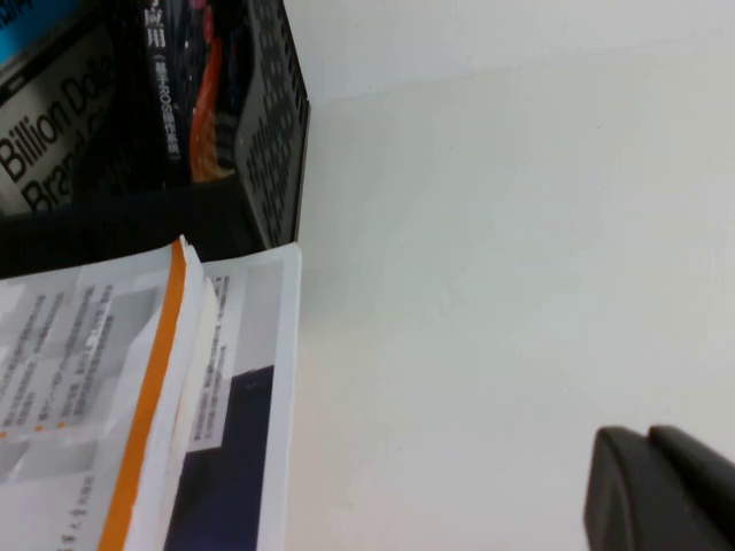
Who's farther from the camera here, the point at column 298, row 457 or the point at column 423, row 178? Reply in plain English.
Of the point at column 298, row 457 and the point at column 423, row 178, the more remote from the camera is the point at column 423, row 178.

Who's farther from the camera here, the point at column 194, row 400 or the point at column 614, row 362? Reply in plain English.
Of the point at column 194, row 400 and the point at column 614, row 362, the more remote from the camera is the point at column 614, row 362.

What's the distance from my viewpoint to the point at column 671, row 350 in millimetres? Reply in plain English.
Seen from the camera, the point at column 671, row 350 lies at a depth of 333 mm.

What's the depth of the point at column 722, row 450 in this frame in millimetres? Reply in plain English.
Along the camera's viewing axis, the point at column 722, row 450 is 292 mm out.

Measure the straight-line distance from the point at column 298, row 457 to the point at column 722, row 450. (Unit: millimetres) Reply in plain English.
Straight-line distance, the point at column 298, row 457 to the point at column 722, row 450: 183 mm.

